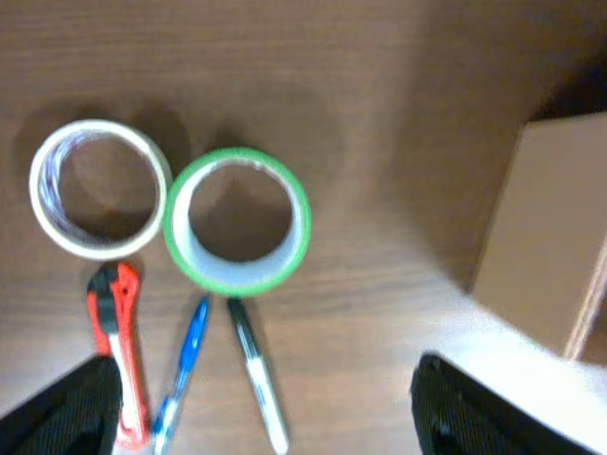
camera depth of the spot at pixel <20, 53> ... 0.269 metres
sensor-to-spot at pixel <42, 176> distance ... 0.262 metres
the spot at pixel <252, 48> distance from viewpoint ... 0.284 metres
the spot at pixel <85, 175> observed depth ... 0.285 metres
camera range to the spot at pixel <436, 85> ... 0.300 metres
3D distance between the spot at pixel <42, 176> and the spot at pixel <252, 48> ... 0.168 metres
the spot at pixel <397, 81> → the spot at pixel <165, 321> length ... 0.246 metres
